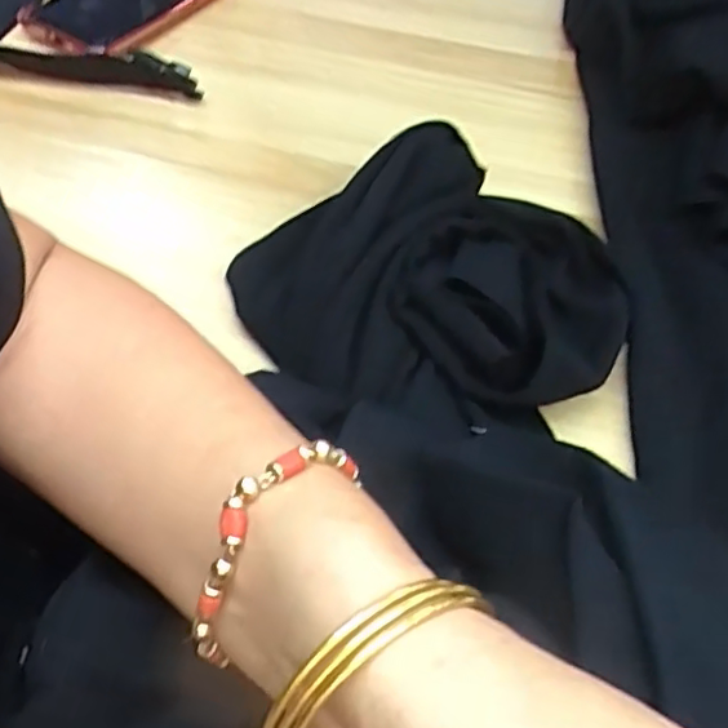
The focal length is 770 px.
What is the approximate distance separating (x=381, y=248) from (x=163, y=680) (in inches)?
7.71

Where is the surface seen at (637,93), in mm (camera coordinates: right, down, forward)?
(159, -158, 451)

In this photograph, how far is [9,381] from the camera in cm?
25.6

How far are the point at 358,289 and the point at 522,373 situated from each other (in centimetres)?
8.3

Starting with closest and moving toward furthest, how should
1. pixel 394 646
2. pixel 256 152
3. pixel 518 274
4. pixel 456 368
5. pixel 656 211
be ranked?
pixel 394 646 → pixel 456 368 → pixel 518 274 → pixel 656 211 → pixel 256 152

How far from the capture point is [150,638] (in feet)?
0.80

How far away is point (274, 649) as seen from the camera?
18.0 centimetres

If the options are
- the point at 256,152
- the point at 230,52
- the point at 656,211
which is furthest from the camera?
the point at 230,52

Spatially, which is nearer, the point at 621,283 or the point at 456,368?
the point at 456,368

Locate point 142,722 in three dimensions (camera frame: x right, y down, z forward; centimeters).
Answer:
(-6.8, 11.1, 24.0)

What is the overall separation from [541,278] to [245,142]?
204mm

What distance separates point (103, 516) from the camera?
9.46 inches

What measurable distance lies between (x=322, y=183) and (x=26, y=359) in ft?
0.75

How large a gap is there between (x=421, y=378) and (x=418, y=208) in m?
0.08

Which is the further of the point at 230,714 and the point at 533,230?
the point at 533,230

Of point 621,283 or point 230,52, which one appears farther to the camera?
point 230,52

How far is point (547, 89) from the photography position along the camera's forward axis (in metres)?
0.48

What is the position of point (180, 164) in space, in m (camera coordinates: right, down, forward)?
(-0.105, -0.114, 0.443)

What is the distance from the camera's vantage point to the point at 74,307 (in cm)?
26.8

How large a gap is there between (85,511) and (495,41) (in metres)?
0.40

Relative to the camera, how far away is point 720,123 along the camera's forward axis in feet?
1.31

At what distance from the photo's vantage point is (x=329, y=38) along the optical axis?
507mm

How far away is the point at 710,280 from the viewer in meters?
0.37
